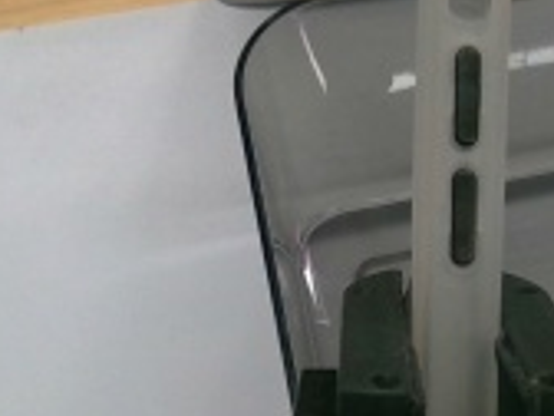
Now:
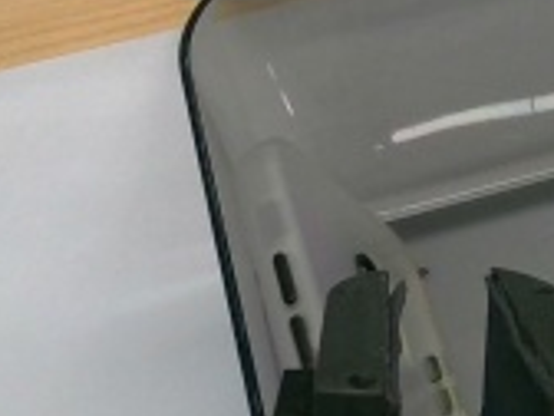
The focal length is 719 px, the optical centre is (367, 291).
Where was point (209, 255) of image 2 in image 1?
[226, 221]
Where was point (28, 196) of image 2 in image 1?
[60, 152]
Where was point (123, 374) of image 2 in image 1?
[147, 324]
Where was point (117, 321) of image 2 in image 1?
[141, 276]
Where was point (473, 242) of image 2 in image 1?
hidden
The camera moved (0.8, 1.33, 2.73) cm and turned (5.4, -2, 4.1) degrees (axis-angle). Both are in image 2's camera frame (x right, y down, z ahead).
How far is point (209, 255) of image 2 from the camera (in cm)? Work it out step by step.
Match in image 1: (226, 221)
Lens distortion: small
With the camera's turn undone = (226, 221) rotated by (-5.4, 2, -4.1) degrees = (250, 298)
Shift in y = 298 - 255 = 43 px
Pixels from centre = 298 - 291 = 7 px
Depth = (focal length · move down - pixels from centre · move ahead) / shift = (719 · 1.33 - 7 · 2.73) / 43 = (956.27 - 19.11) / 43 = 937.16 / 43 = 21.8 cm
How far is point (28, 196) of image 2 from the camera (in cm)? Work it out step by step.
Match in image 1: (60, 152)
Lens distortion: small
With the camera's turn undone = (60, 152) rotated by (-5.4, 2, -4.1) degrees = (86, 243)
Shift in x = 86 - 28 = 58 px
Pixels from centre = 86 - 367 = -281 px
Depth = (focal length · move right - pixels from centre · move ahead) / shift = (719 · 0.8 - (-281) · 2.73) / 58 = (575.2 - (-767.13)) / 58 = 1342.33 / 58 = 23.1 cm
